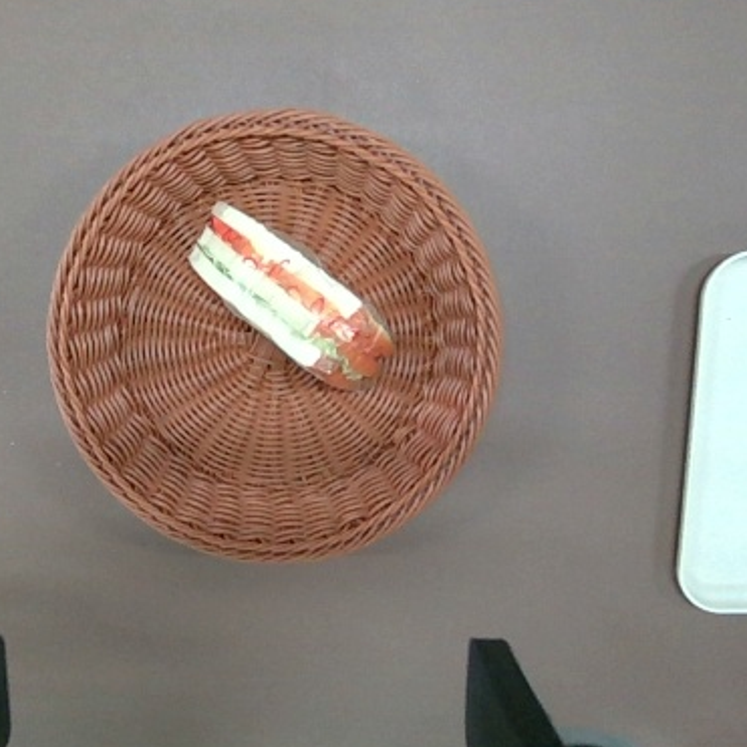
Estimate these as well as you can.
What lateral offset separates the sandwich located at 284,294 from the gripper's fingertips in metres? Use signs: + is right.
+0.004

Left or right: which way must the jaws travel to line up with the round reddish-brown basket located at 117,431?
left

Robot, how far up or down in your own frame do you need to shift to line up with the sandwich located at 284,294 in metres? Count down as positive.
-0.063

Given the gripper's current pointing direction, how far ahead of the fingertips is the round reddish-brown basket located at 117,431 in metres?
0.375

